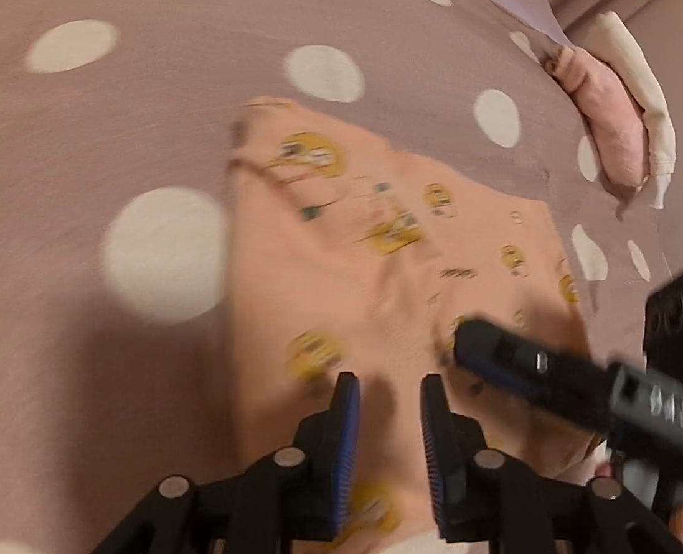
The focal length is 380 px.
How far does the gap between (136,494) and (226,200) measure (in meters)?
0.136

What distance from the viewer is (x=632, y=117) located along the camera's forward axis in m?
0.351

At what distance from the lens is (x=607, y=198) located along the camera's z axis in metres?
0.428

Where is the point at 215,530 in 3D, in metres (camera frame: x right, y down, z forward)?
(-0.028, 0.052, 0.064)

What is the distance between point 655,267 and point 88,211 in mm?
700

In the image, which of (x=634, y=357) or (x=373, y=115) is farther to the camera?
(x=634, y=357)

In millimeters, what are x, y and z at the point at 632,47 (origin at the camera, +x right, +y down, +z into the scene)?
(358, -307, 316)

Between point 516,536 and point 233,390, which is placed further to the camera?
point 233,390

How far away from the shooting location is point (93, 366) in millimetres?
122

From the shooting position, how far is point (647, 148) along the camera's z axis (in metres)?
0.368

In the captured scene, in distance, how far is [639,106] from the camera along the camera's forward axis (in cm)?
35.8

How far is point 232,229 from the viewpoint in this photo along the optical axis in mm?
175

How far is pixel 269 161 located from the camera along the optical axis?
19.5 cm

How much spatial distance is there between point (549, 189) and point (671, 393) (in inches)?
11.79

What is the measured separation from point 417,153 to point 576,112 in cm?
29.1

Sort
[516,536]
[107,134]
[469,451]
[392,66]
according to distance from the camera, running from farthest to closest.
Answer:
1. [392,66]
2. [107,134]
3. [469,451]
4. [516,536]

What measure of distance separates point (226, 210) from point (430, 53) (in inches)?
9.22

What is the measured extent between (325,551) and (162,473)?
0.071 m

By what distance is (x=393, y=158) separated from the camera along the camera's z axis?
24.7 centimetres

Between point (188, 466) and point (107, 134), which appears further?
point (107, 134)

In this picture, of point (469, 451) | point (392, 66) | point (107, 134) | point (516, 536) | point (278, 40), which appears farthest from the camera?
point (392, 66)

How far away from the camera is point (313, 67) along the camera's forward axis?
24.4cm

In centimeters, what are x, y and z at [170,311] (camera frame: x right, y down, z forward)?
(-7.1, 1.3, 14.6)
